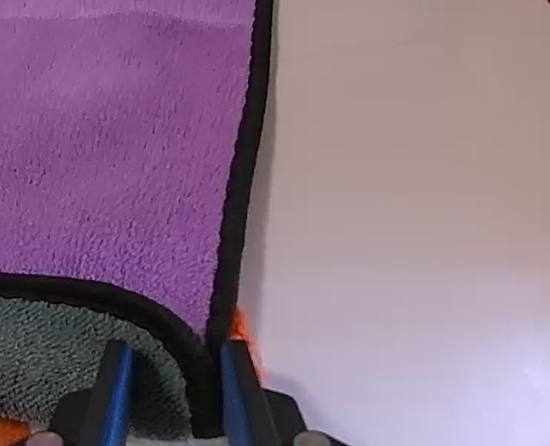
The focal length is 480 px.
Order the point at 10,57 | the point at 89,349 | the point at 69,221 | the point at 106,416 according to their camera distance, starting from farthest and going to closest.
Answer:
the point at 10,57 → the point at 69,221 → the point at 89,349 → the point at 106,416

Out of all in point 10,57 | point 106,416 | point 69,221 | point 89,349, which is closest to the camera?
point 106,416

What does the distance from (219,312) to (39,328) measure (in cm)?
5.3

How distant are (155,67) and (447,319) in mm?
144

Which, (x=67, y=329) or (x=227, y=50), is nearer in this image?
(x=67, y=329)

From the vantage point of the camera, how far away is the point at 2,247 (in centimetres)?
13.8

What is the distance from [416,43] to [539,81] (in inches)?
2.89

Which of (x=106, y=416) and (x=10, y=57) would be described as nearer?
(x=106, y=416)

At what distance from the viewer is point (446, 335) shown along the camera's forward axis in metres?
0.155

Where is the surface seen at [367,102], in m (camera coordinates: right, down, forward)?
(0.039, -0.049, 0.187)

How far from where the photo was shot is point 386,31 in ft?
0.677

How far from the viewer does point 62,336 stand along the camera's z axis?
121 millimetres

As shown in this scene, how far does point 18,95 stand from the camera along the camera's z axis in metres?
0.163

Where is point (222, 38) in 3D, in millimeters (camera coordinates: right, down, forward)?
(-19, -77, 185)

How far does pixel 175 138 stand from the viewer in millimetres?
163

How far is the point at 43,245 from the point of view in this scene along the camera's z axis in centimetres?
14.0

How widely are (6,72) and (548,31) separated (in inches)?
11.46

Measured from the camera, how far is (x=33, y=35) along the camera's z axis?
0.574ft

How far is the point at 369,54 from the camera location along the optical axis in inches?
7.82

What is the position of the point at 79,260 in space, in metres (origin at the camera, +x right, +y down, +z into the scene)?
(-0.061, 0.012, 0.140)

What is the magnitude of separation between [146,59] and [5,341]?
119mm

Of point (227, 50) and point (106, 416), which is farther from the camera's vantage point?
point (227, 50)

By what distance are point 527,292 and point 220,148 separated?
131mm
